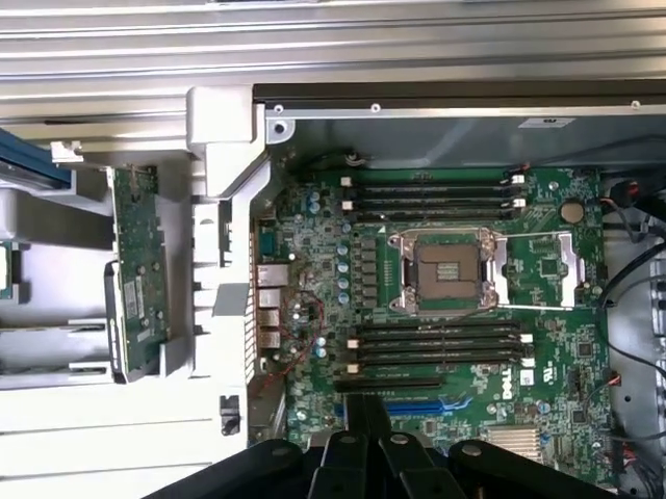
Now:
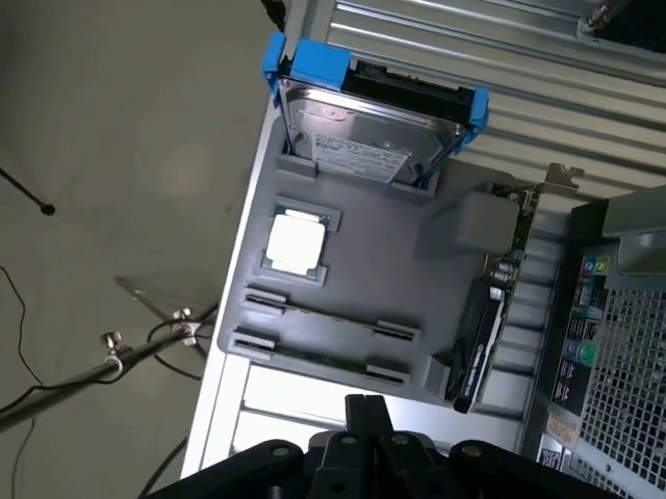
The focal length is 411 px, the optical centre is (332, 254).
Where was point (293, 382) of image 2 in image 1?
[30, 396]
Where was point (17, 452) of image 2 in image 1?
out of view
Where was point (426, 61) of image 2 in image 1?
[80, 67]
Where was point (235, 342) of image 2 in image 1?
out of view
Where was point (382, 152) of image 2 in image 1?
out of view
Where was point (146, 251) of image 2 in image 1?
hidden
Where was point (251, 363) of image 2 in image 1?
out of view
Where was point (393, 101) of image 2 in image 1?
out of view
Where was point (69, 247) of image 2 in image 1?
out of view
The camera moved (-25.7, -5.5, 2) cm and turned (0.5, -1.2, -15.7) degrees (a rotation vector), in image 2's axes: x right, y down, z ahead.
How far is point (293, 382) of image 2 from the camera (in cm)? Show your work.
Same point in image 1: (30, 396)
Lens distortion: small
With the camera's turn undone = (30, 396) rotated by (-0.5, 1.2, 15.7) degrees = (15, 313)
Disparity in x = 15 - 293 = -278 px
Pixels from centre = 15 - 332 = -317 px
Depth = (focal length * move right - pixels from centre * move ahead) / disparity = (411 * (-25.7) - (-317) * 2) / (-278) = (-10562.7 - (-634)) / (-278) = -9928.7 / (-278) = 35.7 cm
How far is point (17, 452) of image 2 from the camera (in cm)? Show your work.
Same point in image 1: out of view, so can't triangulate
Depth by eye: about 119.1 cm
